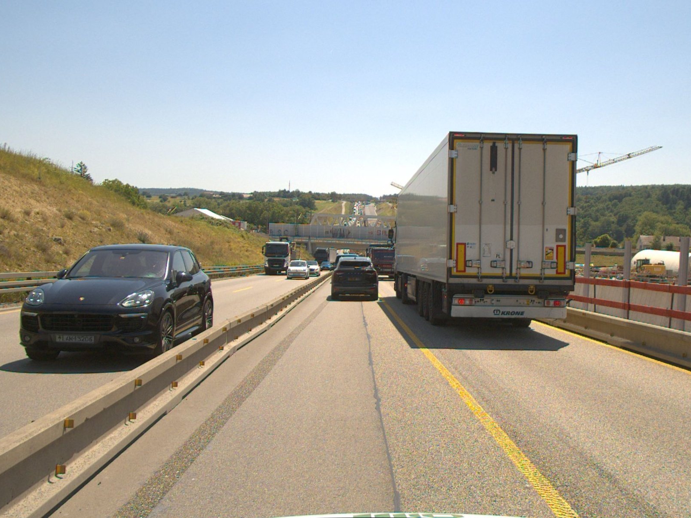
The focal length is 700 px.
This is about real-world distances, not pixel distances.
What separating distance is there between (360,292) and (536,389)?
1761 cm

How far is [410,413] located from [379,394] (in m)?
1.15

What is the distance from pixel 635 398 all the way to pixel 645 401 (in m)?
0.12

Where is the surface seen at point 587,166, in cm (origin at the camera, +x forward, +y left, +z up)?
(1347, -474, 173)

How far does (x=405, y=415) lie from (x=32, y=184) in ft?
155

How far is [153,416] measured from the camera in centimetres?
626

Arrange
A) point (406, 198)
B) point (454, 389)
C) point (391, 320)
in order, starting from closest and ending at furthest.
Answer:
point (454, 389) < point (391, 320) < point (406, 198)

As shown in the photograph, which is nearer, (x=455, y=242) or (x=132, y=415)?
(x=132, y=415)

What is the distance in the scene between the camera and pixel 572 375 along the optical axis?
944 cm

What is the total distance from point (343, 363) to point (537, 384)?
2871mm

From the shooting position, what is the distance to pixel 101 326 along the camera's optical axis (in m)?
10.2

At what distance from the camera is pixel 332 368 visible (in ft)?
31.8

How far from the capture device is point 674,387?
859cm

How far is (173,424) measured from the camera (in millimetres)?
6566

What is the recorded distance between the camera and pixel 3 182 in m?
43.2

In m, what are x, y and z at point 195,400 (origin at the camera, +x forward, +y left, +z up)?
(7.47, 1.59, -1.44)

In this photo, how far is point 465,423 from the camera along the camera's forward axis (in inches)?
255

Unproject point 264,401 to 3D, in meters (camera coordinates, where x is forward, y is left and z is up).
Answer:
(7.53, 0.86, -1.46)

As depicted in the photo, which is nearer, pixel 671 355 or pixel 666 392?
pixel 666 392

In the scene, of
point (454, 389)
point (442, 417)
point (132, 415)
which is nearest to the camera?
point (132, 415)

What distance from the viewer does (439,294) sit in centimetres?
1602

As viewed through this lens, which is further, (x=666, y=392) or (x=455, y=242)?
(x=455, y=242)

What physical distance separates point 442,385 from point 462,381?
46 centimetres
